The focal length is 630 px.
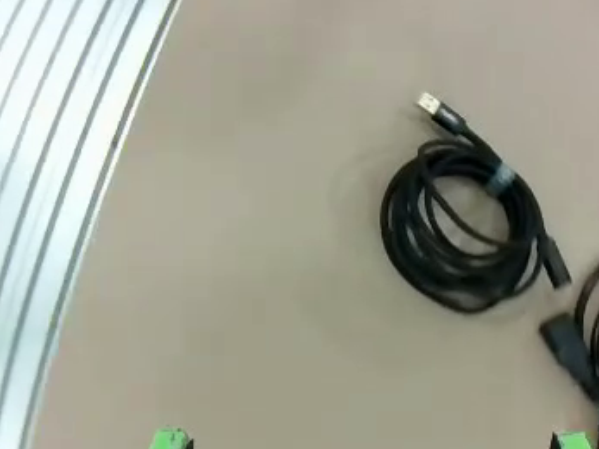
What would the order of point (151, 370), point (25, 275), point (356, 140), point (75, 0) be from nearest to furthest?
1. point (151, 370)
2. point (356, 140)
3. point (25, 275)
4. point (75, 0)

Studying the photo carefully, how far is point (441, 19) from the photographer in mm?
418

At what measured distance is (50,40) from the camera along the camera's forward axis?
0.547 m

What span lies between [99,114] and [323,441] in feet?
1.129

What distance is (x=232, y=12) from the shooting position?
16.08 inches

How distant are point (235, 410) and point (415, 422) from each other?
0.113 meters

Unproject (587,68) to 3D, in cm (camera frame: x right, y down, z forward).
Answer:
(20.8, -11.9, 42.1)

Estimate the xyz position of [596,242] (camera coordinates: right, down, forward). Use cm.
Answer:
(20.5, 1.0, 40.4)

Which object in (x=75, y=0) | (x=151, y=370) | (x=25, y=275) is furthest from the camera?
(x=75, y=0)

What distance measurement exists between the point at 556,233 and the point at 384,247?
12.2 centimetres

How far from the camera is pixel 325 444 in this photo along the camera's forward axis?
1.231 feet

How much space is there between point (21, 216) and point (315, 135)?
28.8 cm

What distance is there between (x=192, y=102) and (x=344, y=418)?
22.1 cm

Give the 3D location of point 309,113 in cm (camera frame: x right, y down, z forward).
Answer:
(0.6, -7.2, 40.2)

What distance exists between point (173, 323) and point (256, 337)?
0.170ft

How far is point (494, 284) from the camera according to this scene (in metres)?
0.379

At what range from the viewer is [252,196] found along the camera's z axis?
0.393 m

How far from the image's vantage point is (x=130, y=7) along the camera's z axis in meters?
0.555

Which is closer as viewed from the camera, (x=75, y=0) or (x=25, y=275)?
(x=25, y=275)

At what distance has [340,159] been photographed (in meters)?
0.399

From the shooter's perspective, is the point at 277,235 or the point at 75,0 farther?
the point at 75,0

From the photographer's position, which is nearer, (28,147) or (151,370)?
(151,370)

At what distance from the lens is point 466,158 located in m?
0.389
